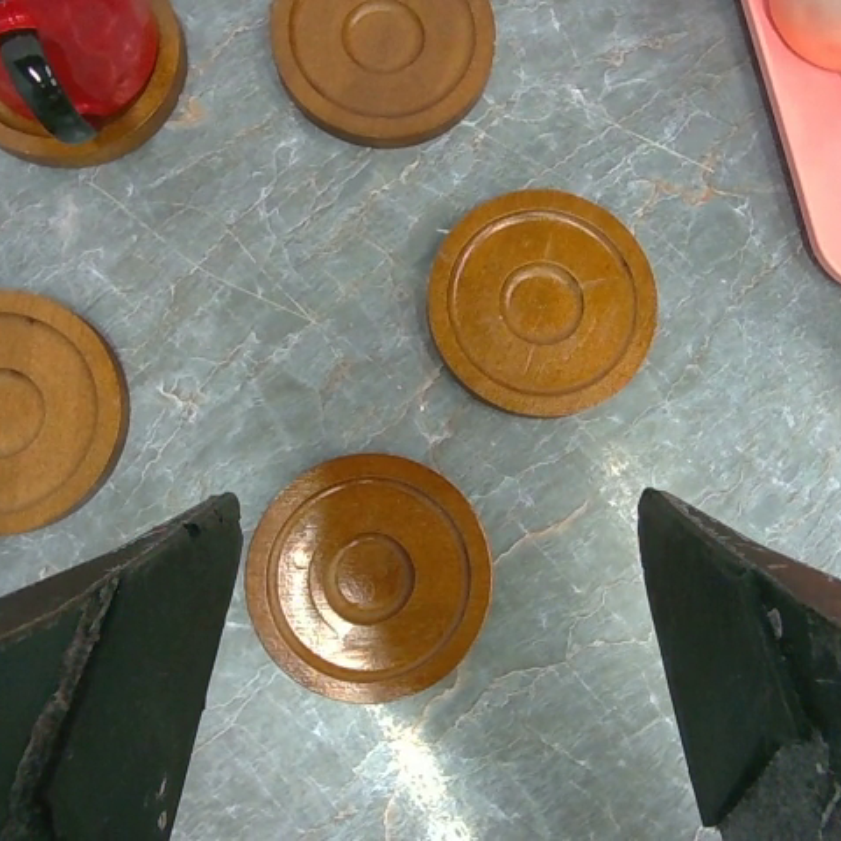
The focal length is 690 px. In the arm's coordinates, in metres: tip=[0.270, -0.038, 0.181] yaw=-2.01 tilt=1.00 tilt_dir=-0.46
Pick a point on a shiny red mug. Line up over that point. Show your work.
Shiny red mug: pixel (35, 35)
Spot straight below the gripper: (430, 515)
Error right in the picture ≈ -0.142 m
Error up in the picture ≈ 0.169 m
Picture right, in the arm's axes = (cos(yaw), sin(yaw)) = (cos(-2.01), sin(-2.01)) = (-0.425, -0.905)
Picture up, in the arm's axes = (-sin(yaw), cos(yaw)) = (0.905, -0.425)
Move = error right × picture right + error up × picture up = -0.142 × (-0.425, -0.905) + 0.169 × (0.905, -0.425) = (0.213, 0.057) m
New position = tip + move = (0.270, -0.038) + (0.213, 0.057) = (0.483, 0.019) m
Distance to move = √(0.213² + 0.057²) = 0.220 m
Lined up before moving (within 0.02 m)? 0.220 ≥ 0.02, so no
